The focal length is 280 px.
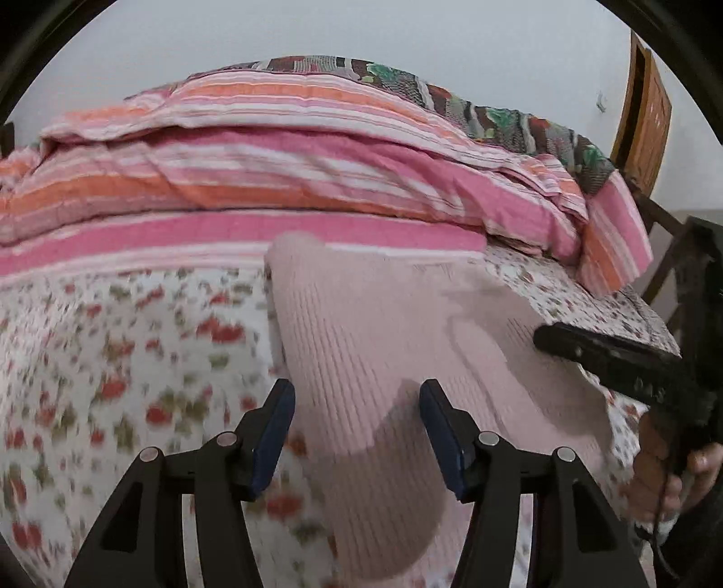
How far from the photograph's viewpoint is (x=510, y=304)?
21.8 centimetres

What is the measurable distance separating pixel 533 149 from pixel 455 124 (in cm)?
20.6

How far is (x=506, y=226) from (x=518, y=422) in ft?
1.287

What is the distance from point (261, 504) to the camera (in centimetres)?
11.3

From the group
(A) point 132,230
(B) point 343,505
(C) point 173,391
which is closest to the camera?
(B) point 343,505

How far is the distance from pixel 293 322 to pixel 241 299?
0.324 feet

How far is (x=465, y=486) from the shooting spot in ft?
0.214

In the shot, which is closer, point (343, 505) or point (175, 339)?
point (343, 505)

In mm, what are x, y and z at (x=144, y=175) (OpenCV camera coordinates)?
(-261, -171, 234)

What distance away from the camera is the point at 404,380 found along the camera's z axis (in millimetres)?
137

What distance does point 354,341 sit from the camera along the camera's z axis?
15.2 cm

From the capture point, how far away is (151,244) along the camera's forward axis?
25.5cm

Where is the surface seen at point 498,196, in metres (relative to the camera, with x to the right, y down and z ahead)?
(0.230, -0.191, 0.381)

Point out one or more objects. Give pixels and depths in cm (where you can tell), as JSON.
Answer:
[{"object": "patterned blanket", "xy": [475, 109], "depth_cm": 44.7}, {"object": "pale pink ribbed knit garment", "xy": [384, 326], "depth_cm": 16.8}, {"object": "flowered bedsheet", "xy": [113, 353]}, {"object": "wooden door", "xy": [642, 122]}]

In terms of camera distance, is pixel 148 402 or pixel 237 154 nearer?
pixel 148 402

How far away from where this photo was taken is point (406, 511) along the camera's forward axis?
91mm

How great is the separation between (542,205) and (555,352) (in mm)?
410

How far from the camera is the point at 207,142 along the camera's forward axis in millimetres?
250
